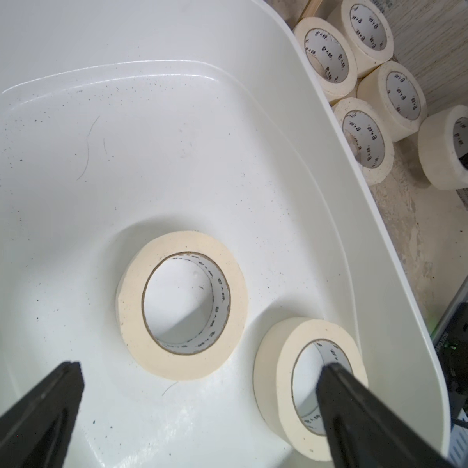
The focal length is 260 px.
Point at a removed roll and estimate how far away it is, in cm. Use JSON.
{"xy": [367, 135], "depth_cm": 38.5}
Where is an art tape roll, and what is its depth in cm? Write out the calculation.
Pixel: (190, 359)
Edges: (116, 305), (247, 305)
Size in the image = 247 - 116 = 131 px
True size ≈ 11.1 cm
Depth = focal length × true size / size in the image = 260 × 11.1 / 131 = 22.0 cm
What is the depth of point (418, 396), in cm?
24.3
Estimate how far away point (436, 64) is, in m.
0.49
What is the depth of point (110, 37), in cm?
21.5
